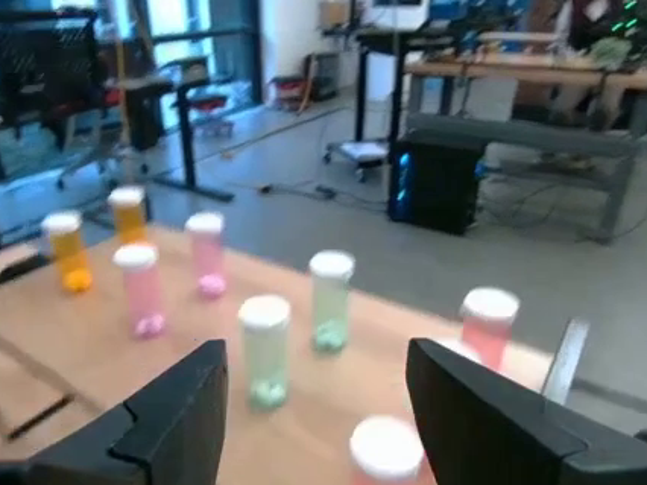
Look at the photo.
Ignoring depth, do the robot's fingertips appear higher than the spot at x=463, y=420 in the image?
yes
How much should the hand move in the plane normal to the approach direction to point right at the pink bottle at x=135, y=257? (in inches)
left 4.1 inches, down 1.8 inches
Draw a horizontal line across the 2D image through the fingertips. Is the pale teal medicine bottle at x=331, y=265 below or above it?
above
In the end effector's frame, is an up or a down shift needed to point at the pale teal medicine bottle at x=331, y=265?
down
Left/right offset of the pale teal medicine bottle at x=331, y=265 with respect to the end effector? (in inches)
right 0.8 inches
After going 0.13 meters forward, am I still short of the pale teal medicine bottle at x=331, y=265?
yes
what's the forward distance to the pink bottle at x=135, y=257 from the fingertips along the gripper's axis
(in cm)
20.5 centimeters
